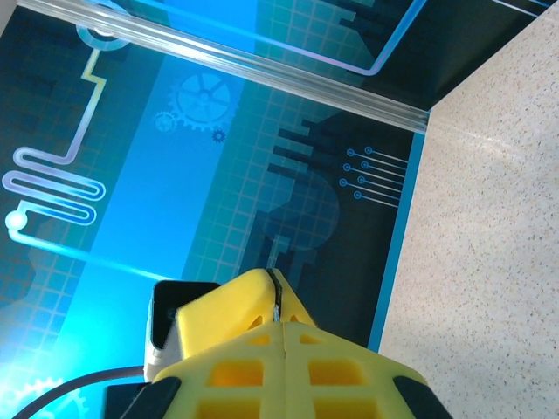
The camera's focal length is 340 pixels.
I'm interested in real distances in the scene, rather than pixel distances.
[INFO] Distance (pixel (25, 346), pixel (465, 249)): 79.2 centimeters
[INFO] pixel (21, 300) observed depth: 66.0 centimeters
[INFO] pixel (305, 215) camera distance: 75.0 centimeters
[INFO] direct distance pixel (375, 239)–pixel (21, 300): 73.1 centimeters
[INFO] pixel (375, 239) distance from lens: 75.8 centimeters
[INFO] depth order pixel (149, 223) vs pixel (465, 249) - farther: pixel (149, 223)
[INFO] pixel (65, 171) depth: 70.8 centimeters
